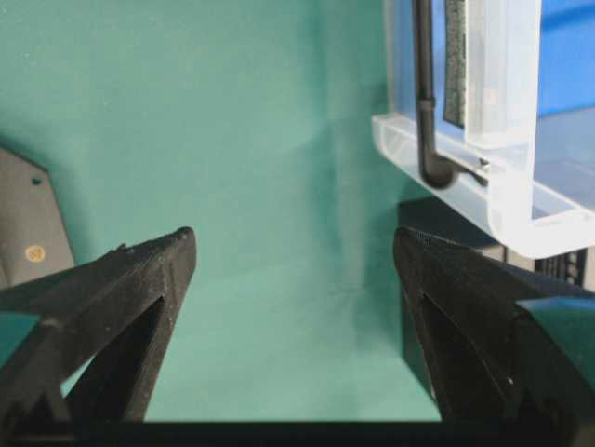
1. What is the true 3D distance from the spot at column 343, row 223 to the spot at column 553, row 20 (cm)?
19.4 centimeters
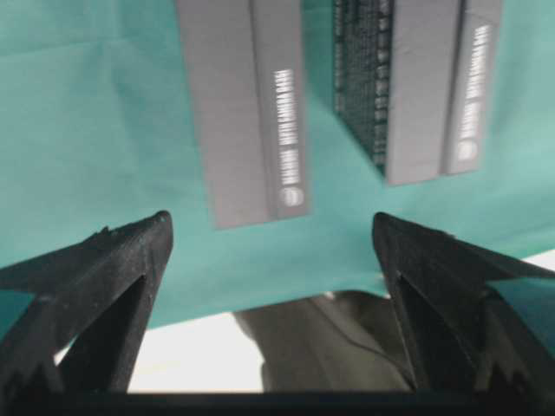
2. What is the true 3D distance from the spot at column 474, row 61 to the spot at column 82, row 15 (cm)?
20.6 centimeters
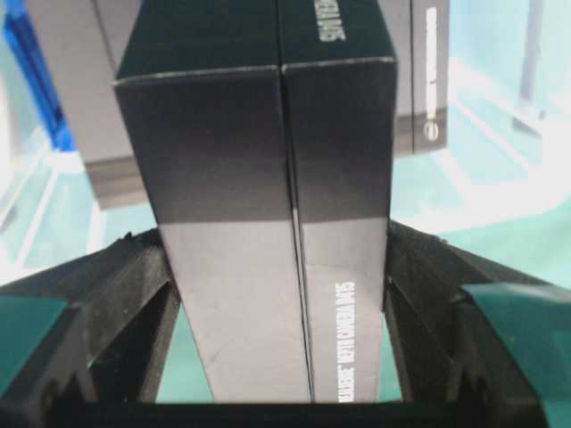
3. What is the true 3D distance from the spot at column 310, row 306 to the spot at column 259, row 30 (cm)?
6.9 centimeters
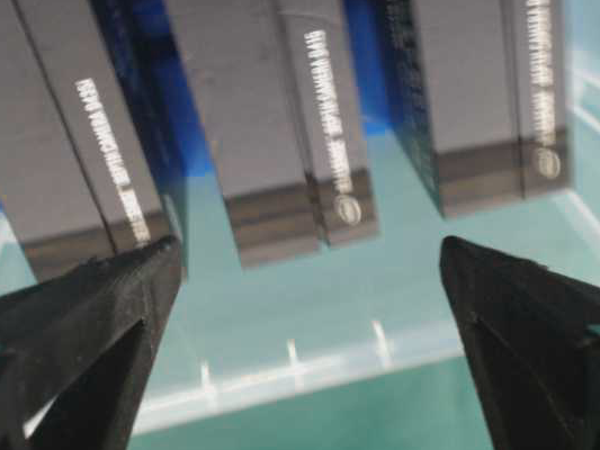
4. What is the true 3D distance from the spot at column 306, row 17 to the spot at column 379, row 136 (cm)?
13.3 centimeters
